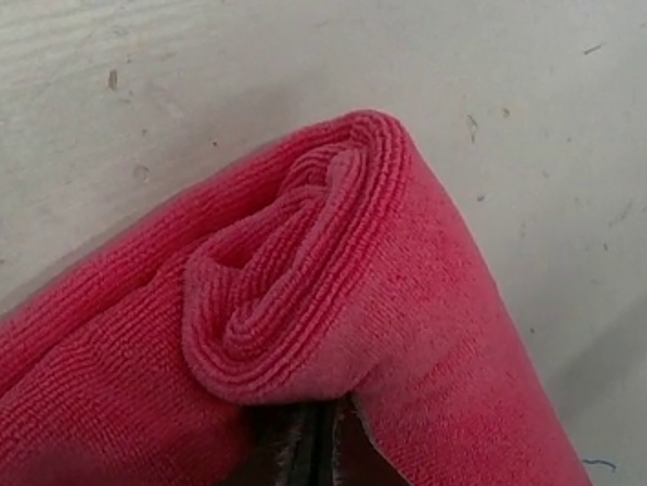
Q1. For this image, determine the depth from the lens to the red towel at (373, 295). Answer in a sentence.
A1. The distance from the camera to the red towel at (373, 295) is 121 millimetres.

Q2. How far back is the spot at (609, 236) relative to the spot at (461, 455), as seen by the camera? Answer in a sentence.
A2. The camera's distance to the spot at (609, 236) is greater than its distance to the spot at (461, 455) by 99 millimetres.

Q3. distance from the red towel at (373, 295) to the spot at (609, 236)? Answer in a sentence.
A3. The distance of the red towel at (373, 295) from the spot at (609, 236) is about 150 millimetres.

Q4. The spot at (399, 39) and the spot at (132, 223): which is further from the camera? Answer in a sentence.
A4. Between the spot at (399, 39) and the spot at (132, 223), the greater distance from the camera belongs to the spot at (399, 39).

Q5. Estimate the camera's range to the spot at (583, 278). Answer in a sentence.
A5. Looking through the camera, the spot at (583, 278) is about 233 millimetres away.

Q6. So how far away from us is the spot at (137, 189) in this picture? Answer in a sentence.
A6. The distance from the camera to the spot at (137, 189) comes out to 145 millimetres.

